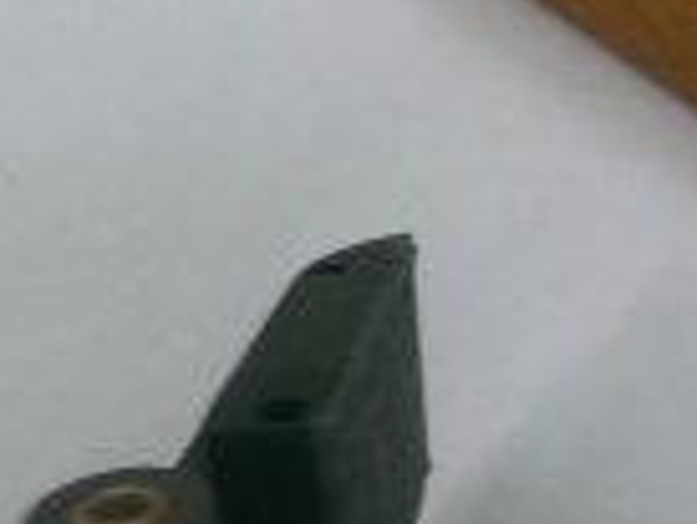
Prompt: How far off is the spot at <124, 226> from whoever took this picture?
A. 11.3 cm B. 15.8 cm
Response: B.

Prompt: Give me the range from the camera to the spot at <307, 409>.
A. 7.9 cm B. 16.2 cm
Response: A.

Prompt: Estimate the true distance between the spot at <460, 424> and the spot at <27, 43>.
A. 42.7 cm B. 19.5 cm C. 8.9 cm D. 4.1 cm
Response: C.

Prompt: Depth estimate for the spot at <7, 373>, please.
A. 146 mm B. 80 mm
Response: A.

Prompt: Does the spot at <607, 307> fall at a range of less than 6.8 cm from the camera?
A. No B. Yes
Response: A.

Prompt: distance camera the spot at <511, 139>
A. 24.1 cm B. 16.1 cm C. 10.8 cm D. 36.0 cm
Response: B.

